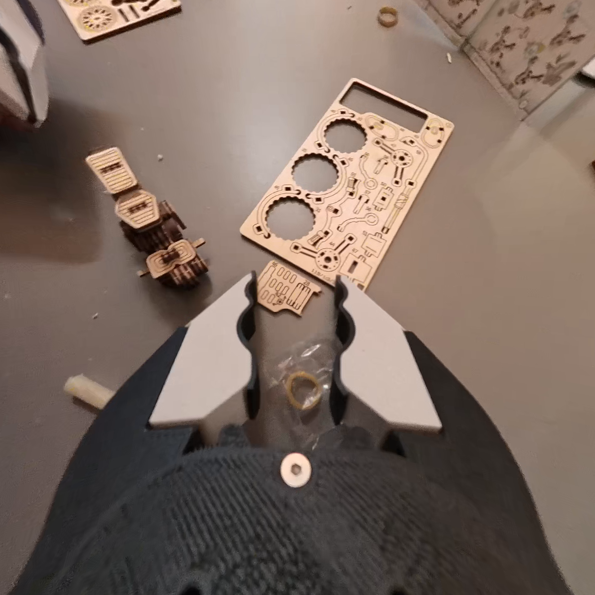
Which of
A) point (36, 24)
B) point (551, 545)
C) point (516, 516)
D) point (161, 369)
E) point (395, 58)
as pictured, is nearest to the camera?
point (516, 516)

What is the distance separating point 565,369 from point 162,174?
289 millimetres

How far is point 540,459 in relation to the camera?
135 millimetres

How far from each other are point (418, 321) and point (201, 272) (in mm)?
135

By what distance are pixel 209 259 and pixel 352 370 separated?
4.82 inches

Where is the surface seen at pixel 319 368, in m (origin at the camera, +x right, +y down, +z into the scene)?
(0.013, 0.041, 0.146)

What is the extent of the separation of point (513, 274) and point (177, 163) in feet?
0.803

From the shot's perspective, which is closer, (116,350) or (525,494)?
(525,494)

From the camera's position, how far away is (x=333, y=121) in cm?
19.2

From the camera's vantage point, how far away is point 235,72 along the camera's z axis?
0.206 m

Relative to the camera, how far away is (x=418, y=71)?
0.213 m

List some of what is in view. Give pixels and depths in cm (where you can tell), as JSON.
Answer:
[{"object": "rubber band", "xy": [304, 386]}, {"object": "cream peg", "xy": [85, 391], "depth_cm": 13.1}, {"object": "wooden parts sheet", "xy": [350, 196], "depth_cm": 17.5}, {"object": "partly built wooden model", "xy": [151, 218], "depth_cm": 12.3}, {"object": "grey table", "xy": [483, 289], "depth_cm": 16.1}]

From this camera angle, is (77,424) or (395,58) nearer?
(77,424)

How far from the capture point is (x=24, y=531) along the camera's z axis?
4.74 inches

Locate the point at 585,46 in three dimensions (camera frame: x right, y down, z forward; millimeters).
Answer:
(191, -166, 165)

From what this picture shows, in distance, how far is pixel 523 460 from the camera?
135 mm

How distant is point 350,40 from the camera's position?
0.221m

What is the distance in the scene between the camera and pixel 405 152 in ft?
0.610
